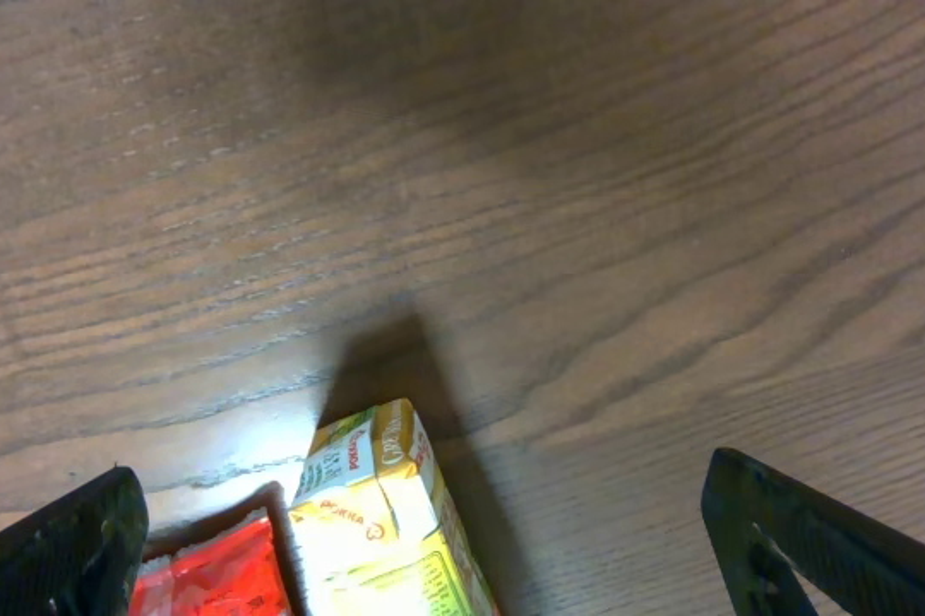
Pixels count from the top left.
Is the small red sachet at (220, 579) beyond where the jaws end up after a 2.5 cm advance along their pointing direction? Yep
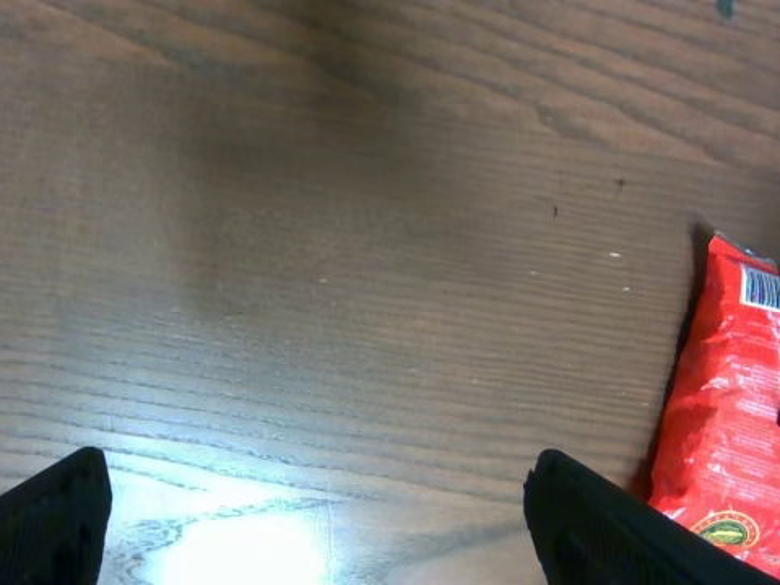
Is the red snack packet at (741, 485) beyond where the jaws end up after a 20 cm advance along their pointing direction? Nope
